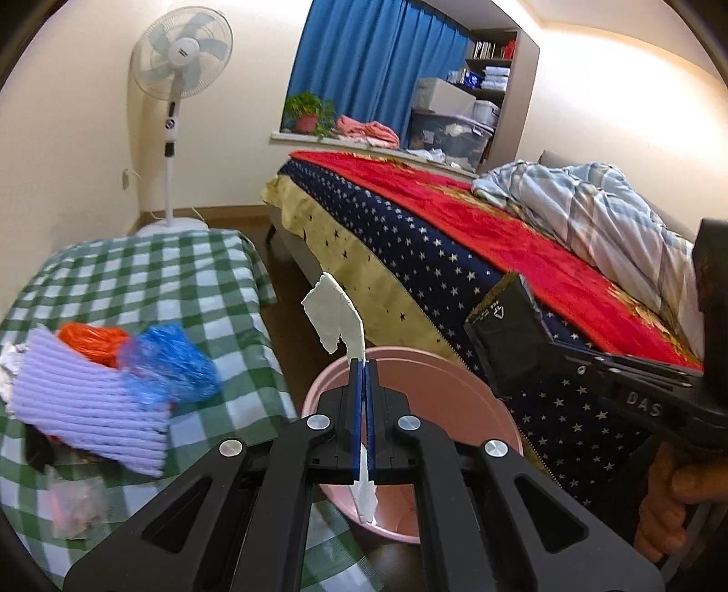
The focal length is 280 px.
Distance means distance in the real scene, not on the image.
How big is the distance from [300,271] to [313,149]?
0.810 metres

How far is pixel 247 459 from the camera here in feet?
0.219

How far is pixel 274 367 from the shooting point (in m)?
0.275

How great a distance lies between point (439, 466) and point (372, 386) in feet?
0.153

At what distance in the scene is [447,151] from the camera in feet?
6.570

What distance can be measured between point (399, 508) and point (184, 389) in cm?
41.3

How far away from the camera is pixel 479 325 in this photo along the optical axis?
0.727 ft

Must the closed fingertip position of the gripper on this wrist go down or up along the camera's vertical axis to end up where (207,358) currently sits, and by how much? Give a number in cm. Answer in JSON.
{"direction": "down", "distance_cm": 2.5}

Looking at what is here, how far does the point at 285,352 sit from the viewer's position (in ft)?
2.586

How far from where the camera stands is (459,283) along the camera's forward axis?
1.182 ft

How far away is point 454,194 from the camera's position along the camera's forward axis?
0.769 metres

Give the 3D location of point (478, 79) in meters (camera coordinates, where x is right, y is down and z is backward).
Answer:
(1.120, -2.133, -1.959)

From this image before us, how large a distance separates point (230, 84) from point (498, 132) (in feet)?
7.116

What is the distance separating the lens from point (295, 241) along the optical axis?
88.6cm

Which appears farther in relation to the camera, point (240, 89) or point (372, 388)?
point (240, 89)

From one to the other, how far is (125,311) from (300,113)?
65.18 inches

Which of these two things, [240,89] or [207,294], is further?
[240,89]

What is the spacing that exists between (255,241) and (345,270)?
0.861 meters

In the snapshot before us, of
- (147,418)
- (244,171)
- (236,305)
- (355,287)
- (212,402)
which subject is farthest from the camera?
(244,171)

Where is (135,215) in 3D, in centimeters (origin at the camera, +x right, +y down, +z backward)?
(-115.8, -41.5, -102.2)

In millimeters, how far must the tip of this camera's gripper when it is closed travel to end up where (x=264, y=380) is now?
158

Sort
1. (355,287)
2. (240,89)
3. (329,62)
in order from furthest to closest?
(329,62) → (240,89) → (355,287)

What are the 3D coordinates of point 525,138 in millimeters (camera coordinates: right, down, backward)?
(1577, -1564, -2093)

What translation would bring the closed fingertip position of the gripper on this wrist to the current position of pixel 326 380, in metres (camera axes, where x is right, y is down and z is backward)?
(-0.042, 0.056, -0.165)

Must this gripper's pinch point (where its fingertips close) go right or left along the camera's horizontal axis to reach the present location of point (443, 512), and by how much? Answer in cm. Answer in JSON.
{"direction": "right", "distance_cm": 1.8}

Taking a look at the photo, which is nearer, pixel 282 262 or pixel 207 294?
pixel 207 294

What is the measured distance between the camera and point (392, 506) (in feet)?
1.273
